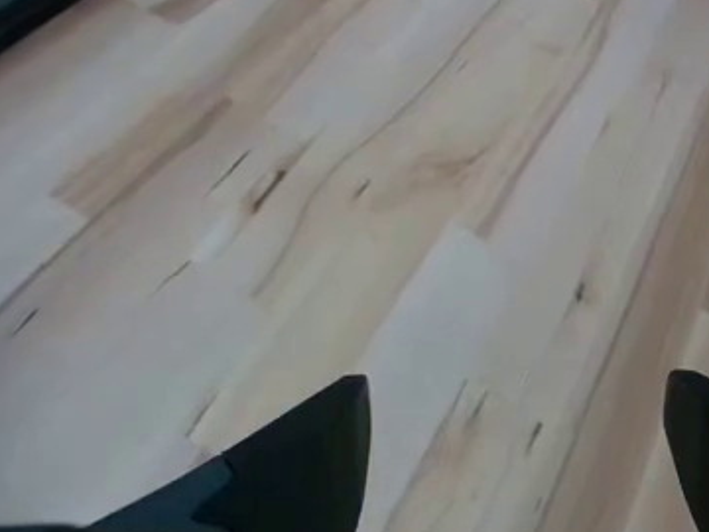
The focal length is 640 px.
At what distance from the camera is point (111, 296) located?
0.923 ft

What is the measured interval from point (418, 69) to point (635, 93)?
0.134 meters

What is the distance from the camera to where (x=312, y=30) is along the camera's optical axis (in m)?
0.371

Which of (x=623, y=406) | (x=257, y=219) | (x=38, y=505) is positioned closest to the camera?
(x=38, y=505)

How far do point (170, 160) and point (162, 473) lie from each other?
5.74 inches

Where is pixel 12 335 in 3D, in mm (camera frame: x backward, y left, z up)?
(-270, 131, -28)

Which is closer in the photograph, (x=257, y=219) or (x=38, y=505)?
(x=38, y=505)

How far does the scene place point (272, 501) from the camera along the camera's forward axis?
0.067 meters

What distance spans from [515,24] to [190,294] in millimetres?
257

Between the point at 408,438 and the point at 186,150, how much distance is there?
172mm

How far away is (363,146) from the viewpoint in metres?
0.331

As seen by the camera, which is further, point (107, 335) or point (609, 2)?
point (609, 2)

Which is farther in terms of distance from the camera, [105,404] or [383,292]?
[383,292]

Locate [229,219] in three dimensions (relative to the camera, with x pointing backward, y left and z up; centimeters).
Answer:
(-30.4, 5.5, 2.1)

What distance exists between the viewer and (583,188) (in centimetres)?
33.0

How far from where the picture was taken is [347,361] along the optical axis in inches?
10.74

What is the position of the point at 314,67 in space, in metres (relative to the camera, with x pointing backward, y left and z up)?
(-0.356, 0.020, 0.107)

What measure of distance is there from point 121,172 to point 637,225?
254 millimetres

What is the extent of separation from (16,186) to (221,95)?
0.332 feet

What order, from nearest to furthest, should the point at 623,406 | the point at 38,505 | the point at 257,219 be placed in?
the point at 38,505 < the point at 623,406 < the point at 257,219

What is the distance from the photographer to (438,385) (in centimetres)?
26.9

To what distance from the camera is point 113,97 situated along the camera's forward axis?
33.5 centimetres

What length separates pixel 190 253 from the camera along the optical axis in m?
0.294
